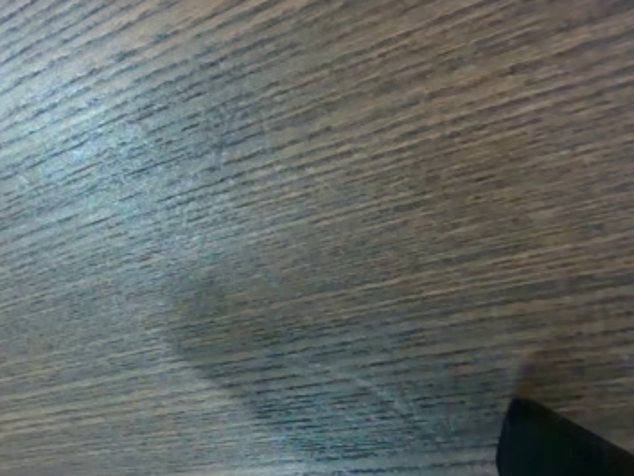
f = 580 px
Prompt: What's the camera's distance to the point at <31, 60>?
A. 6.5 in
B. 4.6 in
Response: B

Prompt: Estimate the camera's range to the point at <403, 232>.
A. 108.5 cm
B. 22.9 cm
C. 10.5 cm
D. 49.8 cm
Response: C

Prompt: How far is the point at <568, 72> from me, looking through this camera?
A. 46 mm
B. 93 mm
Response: B

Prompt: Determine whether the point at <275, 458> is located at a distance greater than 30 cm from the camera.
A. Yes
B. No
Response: B

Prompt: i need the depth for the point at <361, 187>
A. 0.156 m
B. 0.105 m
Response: B

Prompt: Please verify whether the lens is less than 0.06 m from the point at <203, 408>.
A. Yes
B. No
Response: B

